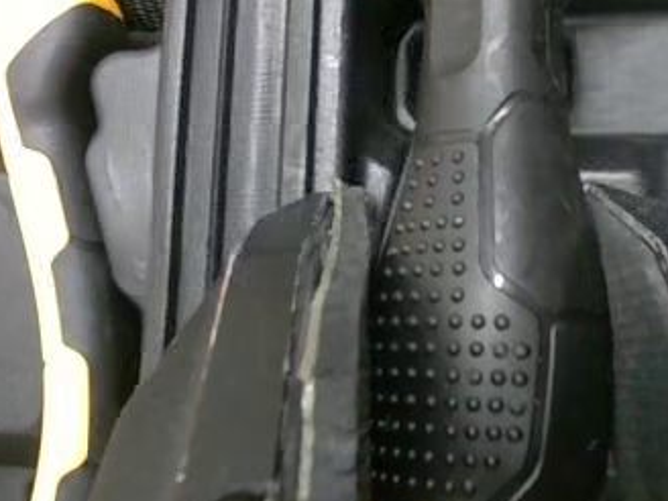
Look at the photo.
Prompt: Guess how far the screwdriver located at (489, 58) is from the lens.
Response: 8.8cm.

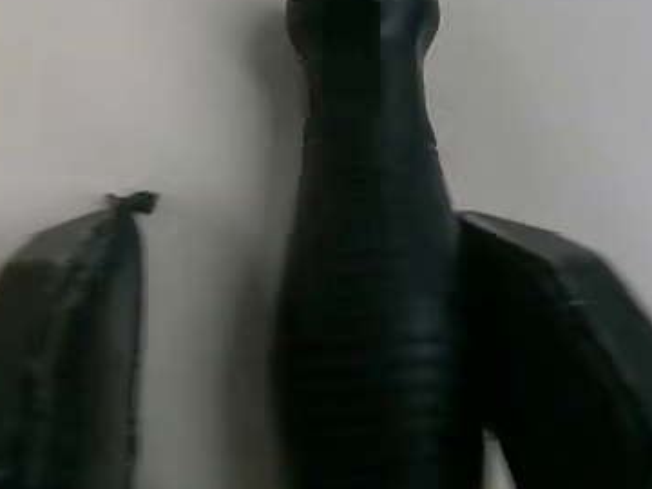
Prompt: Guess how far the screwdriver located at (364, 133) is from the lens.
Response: 9.3cm.

